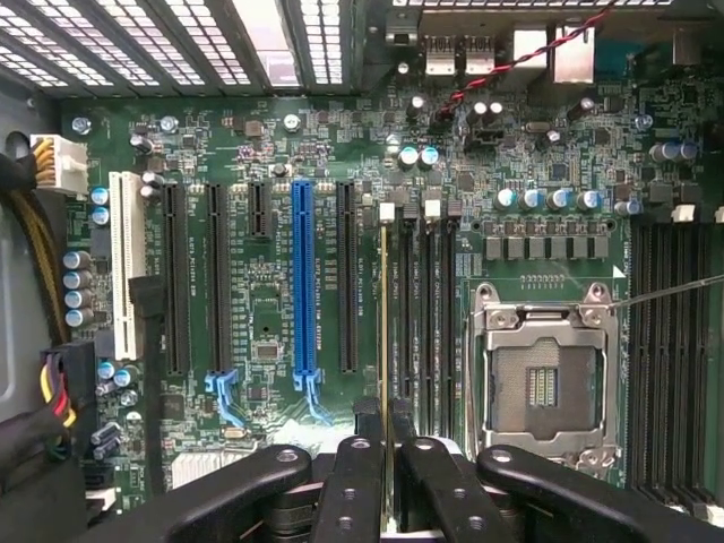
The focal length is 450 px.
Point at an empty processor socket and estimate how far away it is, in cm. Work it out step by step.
Pixel: (545, 379)
Endpoints: (471, 379), (618, 379)
Size in pixels = 618 − 471 = 147 px
True size ≈ 7.3 cm
Depth = focal length × true size / size in pixels = 450 × 7.3 / 147 = 22.3 cm
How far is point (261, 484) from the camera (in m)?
0.090
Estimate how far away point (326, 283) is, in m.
0.217
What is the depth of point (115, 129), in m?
0.212
